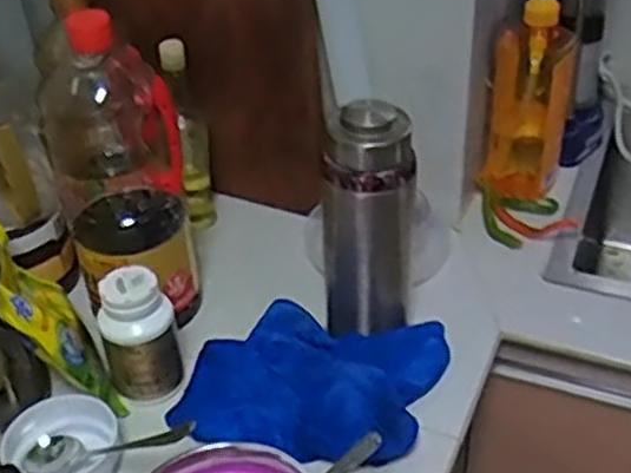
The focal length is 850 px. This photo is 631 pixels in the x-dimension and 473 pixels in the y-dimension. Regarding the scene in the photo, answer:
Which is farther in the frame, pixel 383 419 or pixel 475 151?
pixel 475 151

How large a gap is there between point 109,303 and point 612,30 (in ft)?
2.678

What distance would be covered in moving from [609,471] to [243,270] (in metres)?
0.485

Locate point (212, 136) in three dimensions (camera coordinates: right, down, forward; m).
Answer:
(-0.109, -0.107, 0.914)

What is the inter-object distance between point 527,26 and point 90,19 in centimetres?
45.1

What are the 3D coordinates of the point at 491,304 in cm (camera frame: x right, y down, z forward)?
(17.5, 6.8, 84.7)

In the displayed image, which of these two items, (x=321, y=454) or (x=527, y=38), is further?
(x=527, y=38)

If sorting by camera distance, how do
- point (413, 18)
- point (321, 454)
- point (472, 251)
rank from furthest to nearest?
point (472, 251)
point (413, 18)
point (321, 454)

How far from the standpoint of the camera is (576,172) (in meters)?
1.013

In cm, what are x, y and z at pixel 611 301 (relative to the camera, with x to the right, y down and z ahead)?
(29.4, 6.4, 84.0)

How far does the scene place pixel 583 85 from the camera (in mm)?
1025

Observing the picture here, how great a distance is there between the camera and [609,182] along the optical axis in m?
1.152

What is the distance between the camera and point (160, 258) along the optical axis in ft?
2.571

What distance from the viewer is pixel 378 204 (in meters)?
0.704

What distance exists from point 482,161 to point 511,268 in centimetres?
14.2

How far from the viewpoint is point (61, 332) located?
710 mm

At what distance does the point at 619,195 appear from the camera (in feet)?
3.805

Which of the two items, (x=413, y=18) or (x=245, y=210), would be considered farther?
(x=245, y=210)

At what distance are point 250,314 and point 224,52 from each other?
321mm

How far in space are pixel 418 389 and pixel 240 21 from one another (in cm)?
38.0

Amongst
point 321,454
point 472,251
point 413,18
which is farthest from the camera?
point 472,251

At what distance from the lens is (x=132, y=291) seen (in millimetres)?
703

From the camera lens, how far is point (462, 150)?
2.897ft
